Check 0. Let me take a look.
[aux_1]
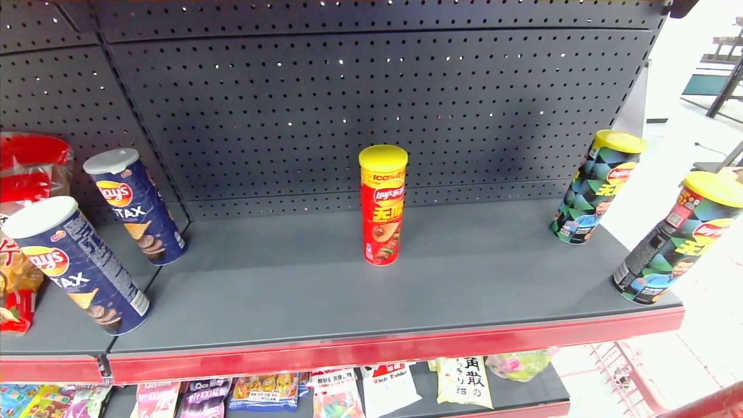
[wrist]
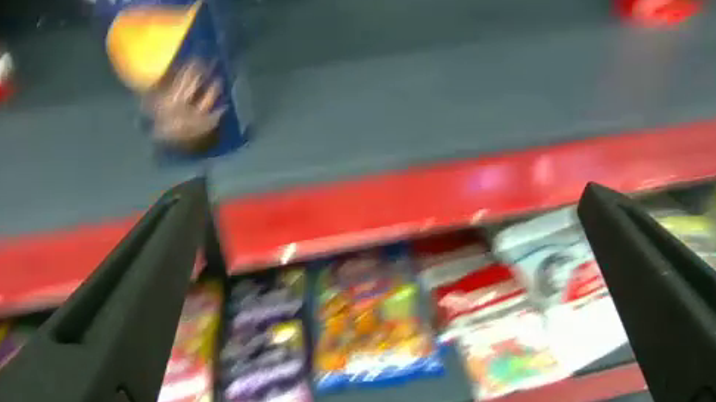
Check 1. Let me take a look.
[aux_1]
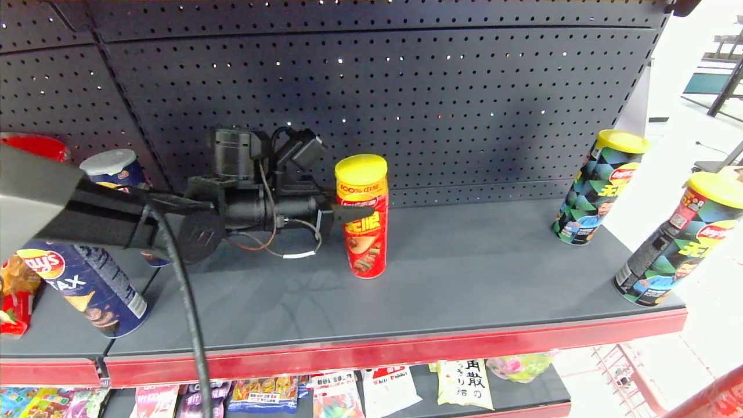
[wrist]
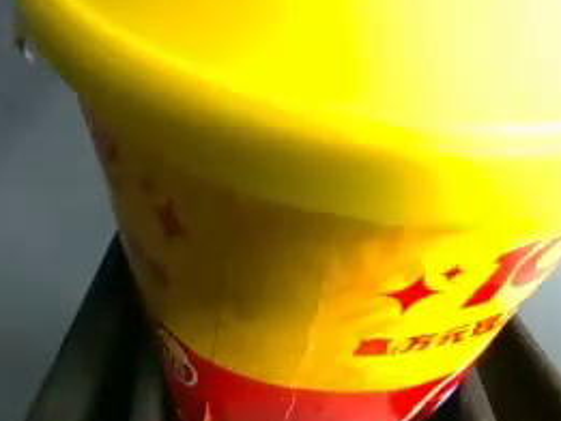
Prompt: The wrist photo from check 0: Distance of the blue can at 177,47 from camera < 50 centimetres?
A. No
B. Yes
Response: B

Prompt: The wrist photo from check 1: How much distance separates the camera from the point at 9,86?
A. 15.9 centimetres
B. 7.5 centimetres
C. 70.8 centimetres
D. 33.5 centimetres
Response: D

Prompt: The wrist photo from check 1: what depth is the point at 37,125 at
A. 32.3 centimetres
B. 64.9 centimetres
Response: A

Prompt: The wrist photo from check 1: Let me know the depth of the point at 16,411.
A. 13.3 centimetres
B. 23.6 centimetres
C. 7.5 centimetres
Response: B

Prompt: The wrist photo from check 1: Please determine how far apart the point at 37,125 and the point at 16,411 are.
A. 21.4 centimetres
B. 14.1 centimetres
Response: B

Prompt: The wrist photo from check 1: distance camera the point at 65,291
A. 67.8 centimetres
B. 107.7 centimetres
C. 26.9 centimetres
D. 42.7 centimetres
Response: C

